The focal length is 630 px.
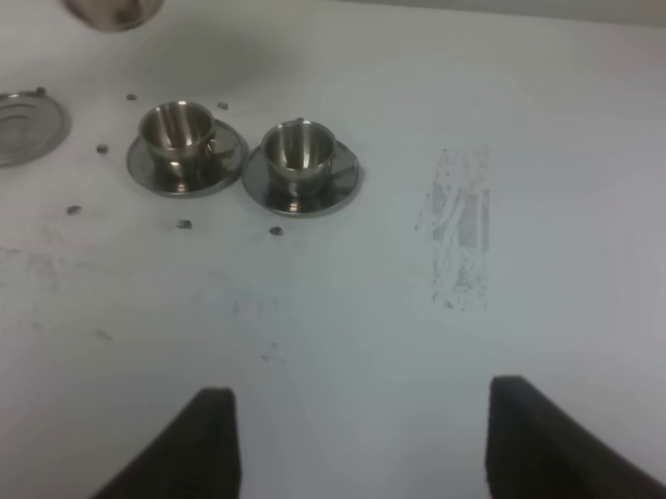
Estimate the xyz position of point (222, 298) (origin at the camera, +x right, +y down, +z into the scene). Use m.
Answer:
(-0.077, 0.033, 0.432)

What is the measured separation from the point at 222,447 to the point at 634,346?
1.219ft

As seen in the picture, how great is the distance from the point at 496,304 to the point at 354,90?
0.846 feet

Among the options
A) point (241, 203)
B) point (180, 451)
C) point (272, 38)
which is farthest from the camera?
point (272, 38)

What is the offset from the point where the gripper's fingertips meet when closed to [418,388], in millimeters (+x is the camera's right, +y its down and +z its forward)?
(49, 55, 268)

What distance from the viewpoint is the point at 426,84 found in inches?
23.36

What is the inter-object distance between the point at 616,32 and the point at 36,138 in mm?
564

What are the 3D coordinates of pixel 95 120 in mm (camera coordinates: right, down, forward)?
(-208, -113, 553)

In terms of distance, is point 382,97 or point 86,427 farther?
point 382,97

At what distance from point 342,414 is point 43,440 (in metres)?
0.171

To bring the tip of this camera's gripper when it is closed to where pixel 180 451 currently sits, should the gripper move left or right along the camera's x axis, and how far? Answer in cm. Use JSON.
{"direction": "left", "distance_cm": 2.5}

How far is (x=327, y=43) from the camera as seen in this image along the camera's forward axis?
25.06 inches

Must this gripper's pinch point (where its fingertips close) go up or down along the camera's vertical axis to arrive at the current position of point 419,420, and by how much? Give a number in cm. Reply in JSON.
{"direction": "down", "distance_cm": 7.0}

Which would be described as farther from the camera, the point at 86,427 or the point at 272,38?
the point at 272,38

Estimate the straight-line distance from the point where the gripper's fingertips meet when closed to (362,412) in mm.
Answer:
267

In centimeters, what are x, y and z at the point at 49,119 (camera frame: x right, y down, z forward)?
(-24.4, -11.2, 54.7)

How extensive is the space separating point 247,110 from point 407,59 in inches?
6.67

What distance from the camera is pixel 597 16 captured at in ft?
2.235

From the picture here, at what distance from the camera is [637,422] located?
37.6 centimetres

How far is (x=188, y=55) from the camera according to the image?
2.029ft

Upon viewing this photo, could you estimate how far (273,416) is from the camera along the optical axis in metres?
0.375

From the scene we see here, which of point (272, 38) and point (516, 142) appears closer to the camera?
point (516, 142)

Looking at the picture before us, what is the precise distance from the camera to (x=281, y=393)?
15.18 inches

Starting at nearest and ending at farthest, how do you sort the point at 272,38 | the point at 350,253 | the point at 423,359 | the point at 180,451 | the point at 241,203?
the point at 180,451 < the point at 423,359 < the point at 350,253 < the point at 241,203 < the point at 272,38

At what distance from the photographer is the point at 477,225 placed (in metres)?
0.478

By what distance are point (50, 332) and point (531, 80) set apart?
1.521 feet

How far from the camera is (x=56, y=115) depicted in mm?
550
